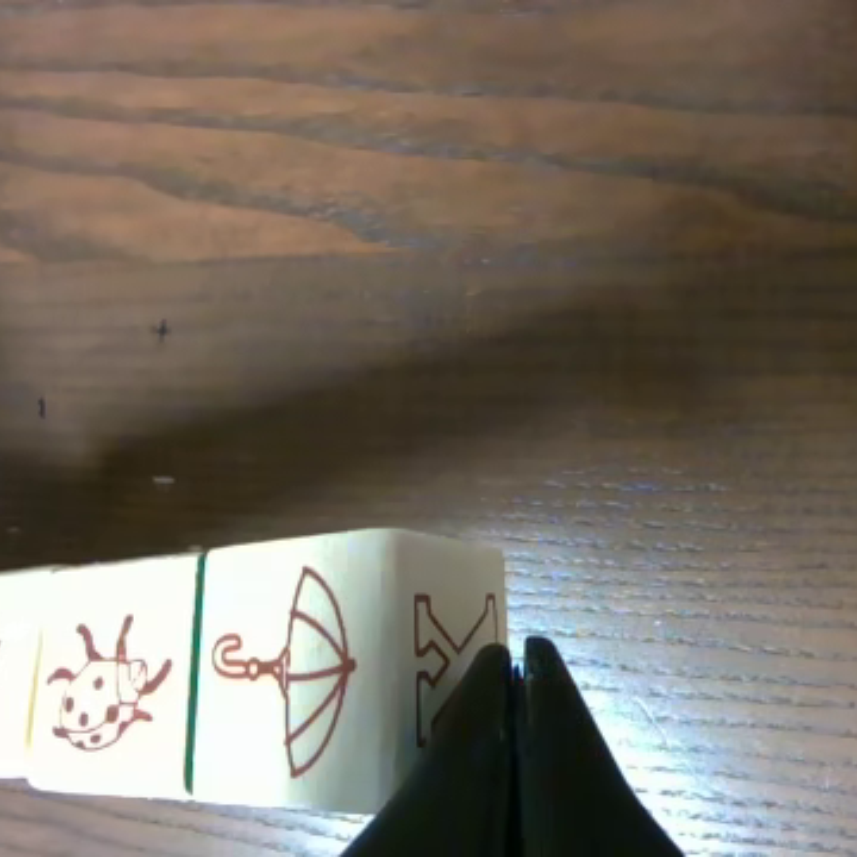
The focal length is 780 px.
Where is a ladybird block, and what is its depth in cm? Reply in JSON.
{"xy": [115, 639], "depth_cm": 9.5}
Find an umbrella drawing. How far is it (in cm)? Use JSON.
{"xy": [313, 667], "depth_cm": 8.3}
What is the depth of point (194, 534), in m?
0.180
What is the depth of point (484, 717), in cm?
7.5
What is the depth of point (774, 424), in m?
0.154
